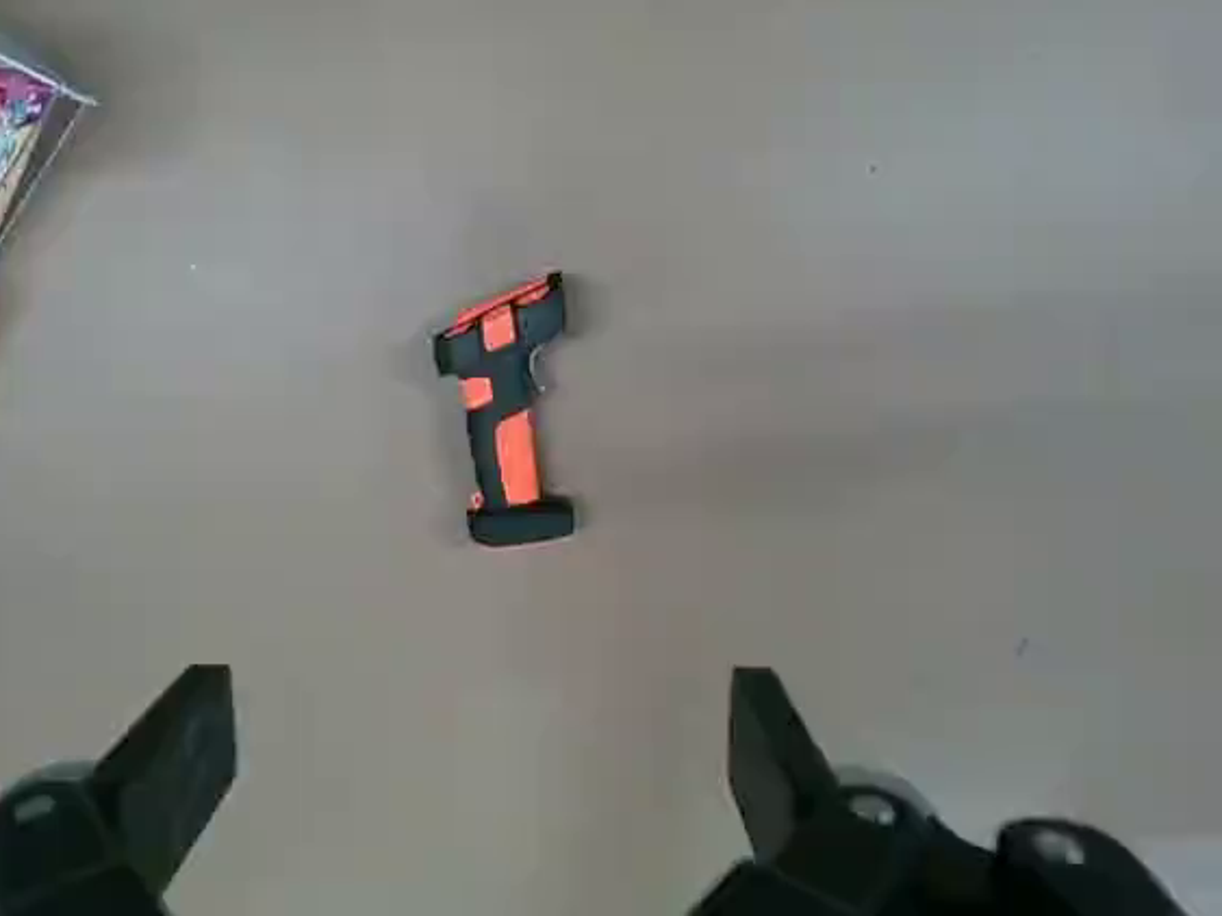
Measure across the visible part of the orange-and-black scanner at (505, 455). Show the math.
Real span ≈ 18.5 cm
Endpoints: (498, 296), (509, 543)
Span in the image = √((509 − 498)² + (543 − 296)²) = 247 px
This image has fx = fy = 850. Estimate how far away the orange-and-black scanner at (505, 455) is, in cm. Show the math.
Depth = focal length × real span ÷ span in the image = 850 × 18.5 ÷ 247 = 63.7 cm
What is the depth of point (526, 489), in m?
0.630
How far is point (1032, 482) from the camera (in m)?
0.645
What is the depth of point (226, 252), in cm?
62.8
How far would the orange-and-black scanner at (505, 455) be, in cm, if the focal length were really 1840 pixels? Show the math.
Depth = focal length × real span ÷ span in the image = 1840 × 18.5 ÷ 247 = 137.8 cm
